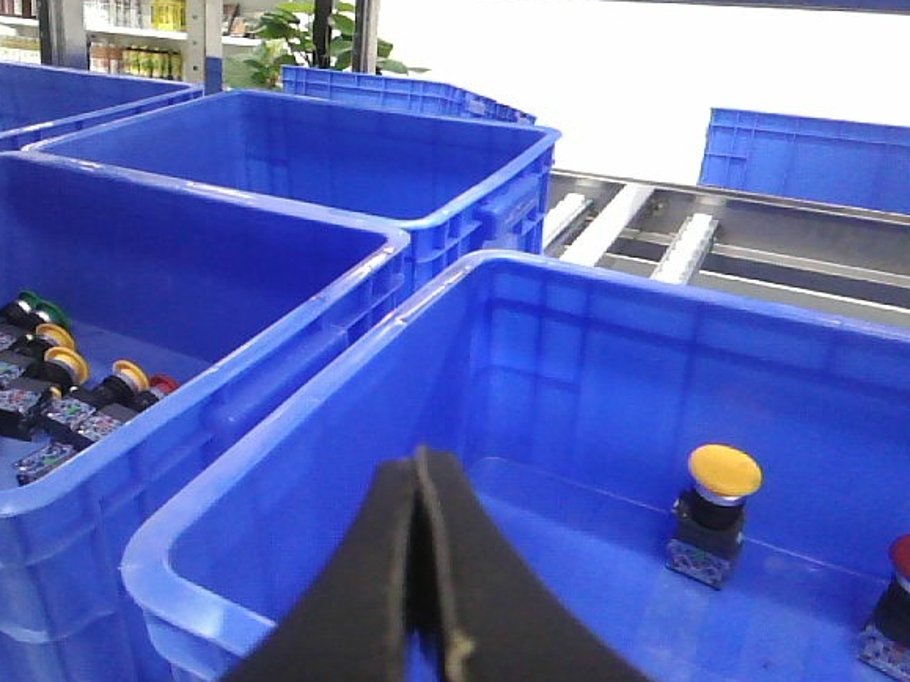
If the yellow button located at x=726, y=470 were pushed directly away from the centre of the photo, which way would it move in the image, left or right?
Right.

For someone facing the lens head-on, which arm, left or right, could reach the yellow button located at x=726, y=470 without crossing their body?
Left.

